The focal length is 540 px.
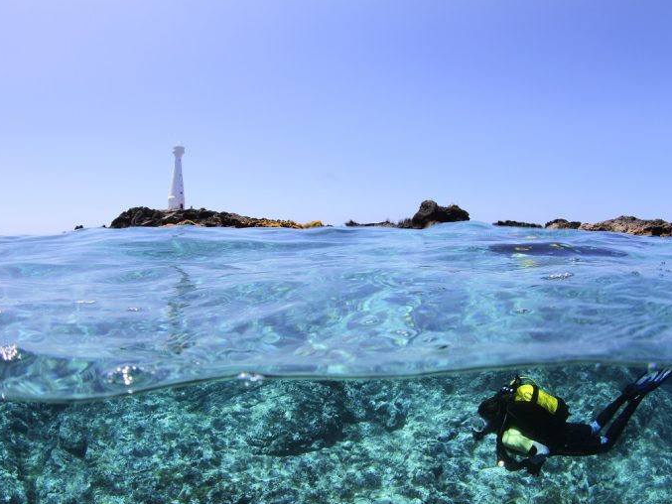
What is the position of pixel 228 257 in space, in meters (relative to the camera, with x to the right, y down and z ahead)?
(-2.13, 0.11, 10.83)

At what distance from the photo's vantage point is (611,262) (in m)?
9.90

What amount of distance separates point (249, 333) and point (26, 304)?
3.39 metres

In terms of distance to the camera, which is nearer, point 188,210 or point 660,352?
point 660,352

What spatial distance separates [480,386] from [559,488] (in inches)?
78.0

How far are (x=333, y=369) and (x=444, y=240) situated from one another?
21.5ft

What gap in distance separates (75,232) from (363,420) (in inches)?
450

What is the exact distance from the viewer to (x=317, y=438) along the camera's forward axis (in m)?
8.20

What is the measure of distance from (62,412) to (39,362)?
2.23m

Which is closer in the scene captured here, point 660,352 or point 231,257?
point 660,352

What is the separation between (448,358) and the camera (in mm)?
6924

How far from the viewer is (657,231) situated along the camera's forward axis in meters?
17.8

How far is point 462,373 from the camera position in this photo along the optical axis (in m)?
7.89

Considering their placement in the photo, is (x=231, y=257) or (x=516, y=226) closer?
(x=231, y=257)

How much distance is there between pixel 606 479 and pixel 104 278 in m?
8.61

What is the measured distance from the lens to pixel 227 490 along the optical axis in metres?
7.48

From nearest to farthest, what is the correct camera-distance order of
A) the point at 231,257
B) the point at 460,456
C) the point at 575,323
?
1. the point at 575,323
2. the point at 460,456
3. the point at 231,257

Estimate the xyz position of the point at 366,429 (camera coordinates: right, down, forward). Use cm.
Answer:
(48, 278, 851)

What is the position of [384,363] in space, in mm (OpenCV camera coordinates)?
(614, 1409, 6833)

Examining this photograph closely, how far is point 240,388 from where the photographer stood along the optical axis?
8.05 m

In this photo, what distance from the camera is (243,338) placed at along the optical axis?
6815 mm

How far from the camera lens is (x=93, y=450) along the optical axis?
7953mm

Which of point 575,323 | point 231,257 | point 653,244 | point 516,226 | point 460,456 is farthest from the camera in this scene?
point 516,226
